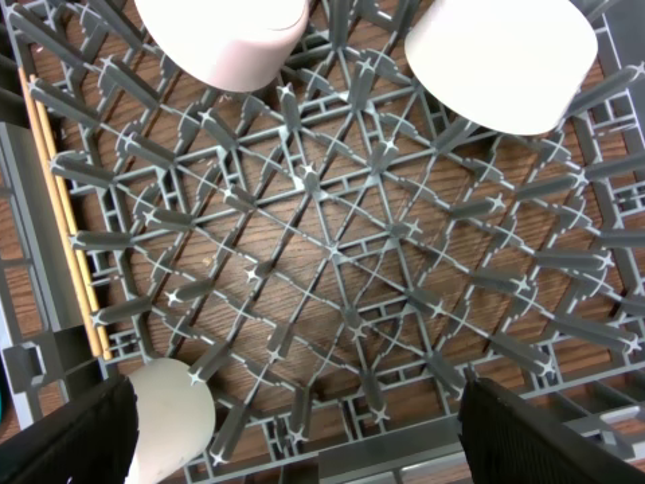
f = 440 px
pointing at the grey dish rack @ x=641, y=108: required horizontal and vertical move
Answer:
Right: 0.258 m / up: 0.026 m.
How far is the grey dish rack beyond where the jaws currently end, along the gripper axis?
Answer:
About 0.269 m.
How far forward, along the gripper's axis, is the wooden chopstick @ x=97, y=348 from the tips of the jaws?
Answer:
About 0.207 m.
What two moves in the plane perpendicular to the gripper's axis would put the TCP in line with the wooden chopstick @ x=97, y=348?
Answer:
Left: 0.162 m / down: 0.152 m.
